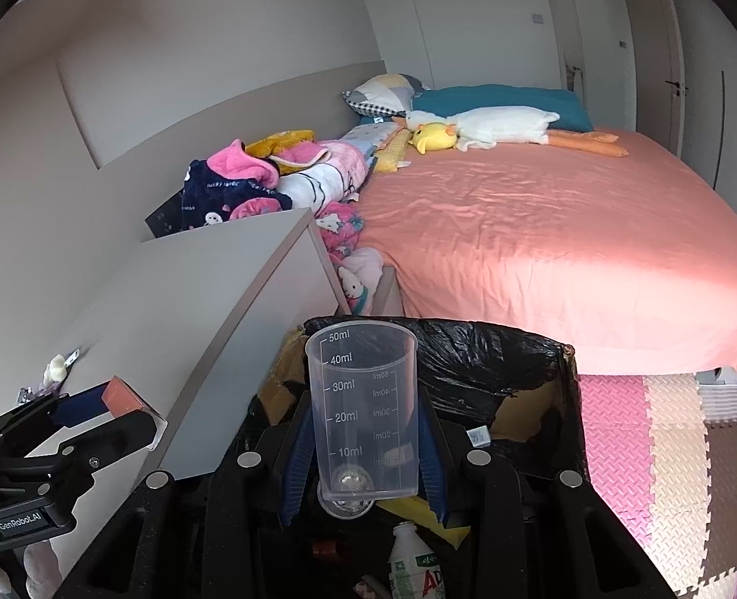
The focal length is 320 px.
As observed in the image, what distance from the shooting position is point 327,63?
136.7 centimetres

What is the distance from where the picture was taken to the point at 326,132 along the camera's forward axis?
1.40 meters

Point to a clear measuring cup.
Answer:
(362, 412)

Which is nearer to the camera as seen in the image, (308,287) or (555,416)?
(555,416)

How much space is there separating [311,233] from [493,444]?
1.290 ft

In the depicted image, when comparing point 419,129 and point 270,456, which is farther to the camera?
point 419,129

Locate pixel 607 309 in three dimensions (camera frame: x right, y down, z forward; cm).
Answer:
(61.6, 1.4, 64.2)

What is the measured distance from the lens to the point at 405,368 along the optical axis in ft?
0.32

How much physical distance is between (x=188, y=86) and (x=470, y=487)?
1.04 m

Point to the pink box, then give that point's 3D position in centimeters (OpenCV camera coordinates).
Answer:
(122, 397), at (-13.8, 5.2, 13.0)

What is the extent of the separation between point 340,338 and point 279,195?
24.12 inches

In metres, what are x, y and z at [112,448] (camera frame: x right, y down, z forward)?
(-0.111, 0.062, 0.090)

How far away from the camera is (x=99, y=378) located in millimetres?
270

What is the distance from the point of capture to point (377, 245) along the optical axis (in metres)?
0.82

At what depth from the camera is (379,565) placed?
0.30m

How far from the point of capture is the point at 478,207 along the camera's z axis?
86.5 centimetres

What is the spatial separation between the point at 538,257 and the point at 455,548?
2.105 feet

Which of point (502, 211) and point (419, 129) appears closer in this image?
point (502, 211)

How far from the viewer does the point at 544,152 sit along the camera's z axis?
108.5 centimetres

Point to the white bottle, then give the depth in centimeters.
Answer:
(416,571), 26.5 centimeters
